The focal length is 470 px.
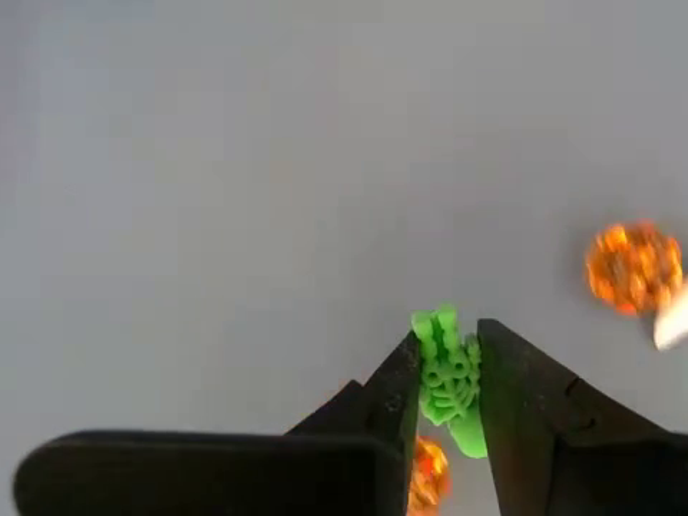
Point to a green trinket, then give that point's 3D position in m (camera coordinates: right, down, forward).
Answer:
(449, 387), at (0.022, 0.027, 0.094)

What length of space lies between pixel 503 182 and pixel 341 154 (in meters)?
0.046

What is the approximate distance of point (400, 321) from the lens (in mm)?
133

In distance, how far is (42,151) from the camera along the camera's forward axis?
0.459ft

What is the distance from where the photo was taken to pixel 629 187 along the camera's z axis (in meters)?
0.123

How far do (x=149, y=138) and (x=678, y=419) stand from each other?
173 mm

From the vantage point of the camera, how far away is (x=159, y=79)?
135 millimetres

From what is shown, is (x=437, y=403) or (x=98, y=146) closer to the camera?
(x=437, y=403)

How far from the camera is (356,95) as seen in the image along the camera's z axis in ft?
0.424

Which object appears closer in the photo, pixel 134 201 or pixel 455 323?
pixel 455 323

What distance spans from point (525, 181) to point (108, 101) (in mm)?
119

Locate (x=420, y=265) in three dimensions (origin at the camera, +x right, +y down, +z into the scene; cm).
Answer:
(2.2, 0.2, 13.1)

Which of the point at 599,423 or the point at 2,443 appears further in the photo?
the point at 2,443

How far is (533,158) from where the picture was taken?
0.125m

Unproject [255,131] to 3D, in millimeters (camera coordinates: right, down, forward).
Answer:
(-24, -35, 133)

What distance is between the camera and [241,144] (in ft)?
0.439

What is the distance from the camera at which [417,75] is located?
4.99 inches

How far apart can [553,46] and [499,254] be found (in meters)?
0.059
